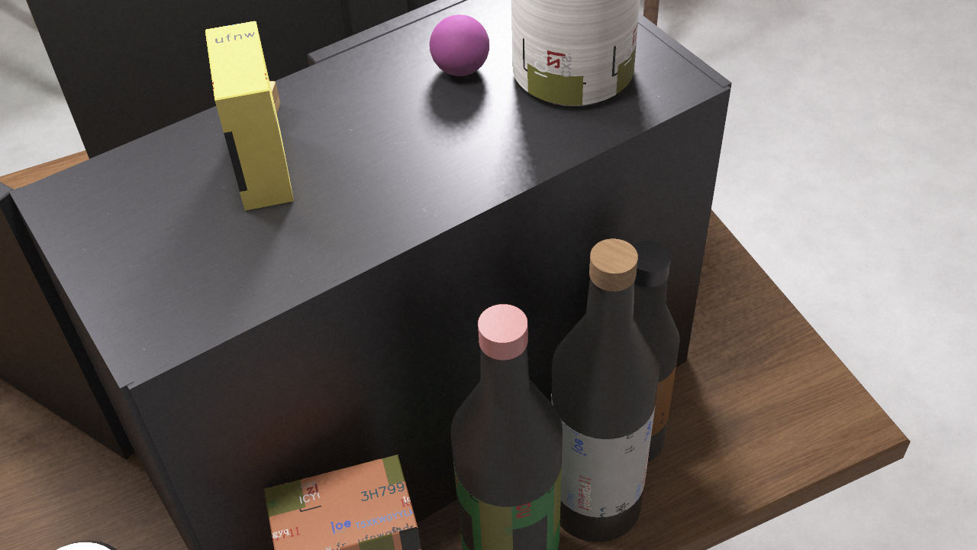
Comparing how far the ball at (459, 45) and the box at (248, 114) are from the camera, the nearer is the box.
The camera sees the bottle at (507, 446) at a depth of 28.9 in.
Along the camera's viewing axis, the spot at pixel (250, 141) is 27.2 in out.
